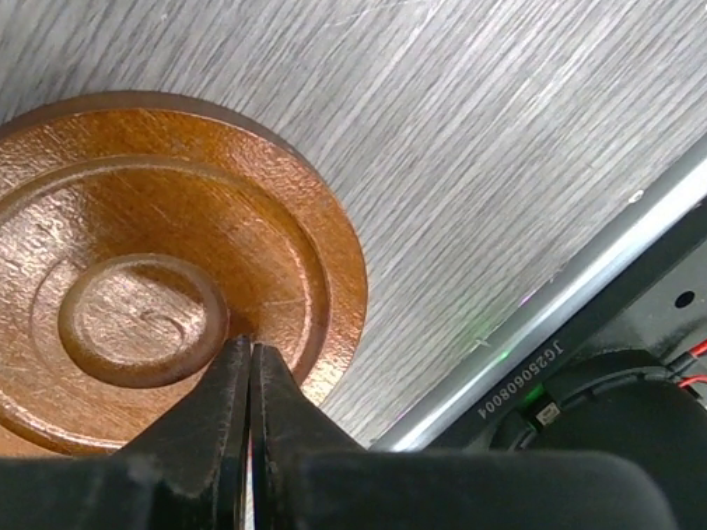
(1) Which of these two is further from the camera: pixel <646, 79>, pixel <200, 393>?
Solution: Pixel <646, 79>, by depth.
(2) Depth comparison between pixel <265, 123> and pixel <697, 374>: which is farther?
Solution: Pixel <697, 374> lies farther out.
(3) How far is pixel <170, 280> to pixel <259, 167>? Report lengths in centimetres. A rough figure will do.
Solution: Straight line: 3 cm.
